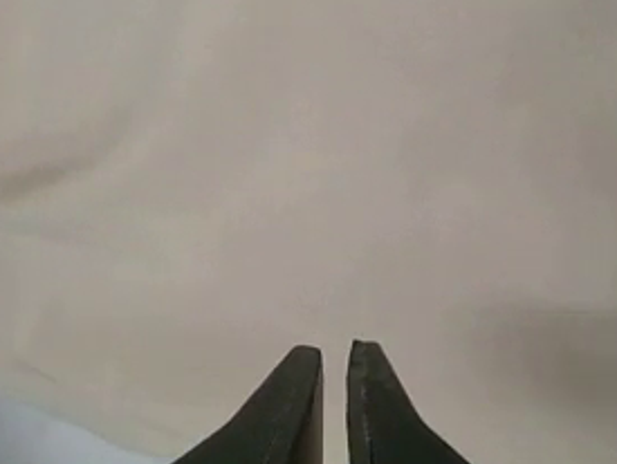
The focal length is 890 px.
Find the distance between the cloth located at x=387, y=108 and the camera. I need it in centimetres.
About 27.6 centimetres

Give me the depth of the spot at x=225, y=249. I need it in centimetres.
About 35.1 centimetres

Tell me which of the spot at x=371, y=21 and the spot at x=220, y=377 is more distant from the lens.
The spot at x=220, y=377

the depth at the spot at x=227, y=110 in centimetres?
About 33.1 centimetres

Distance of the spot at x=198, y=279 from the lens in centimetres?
About 36.7 centimetres

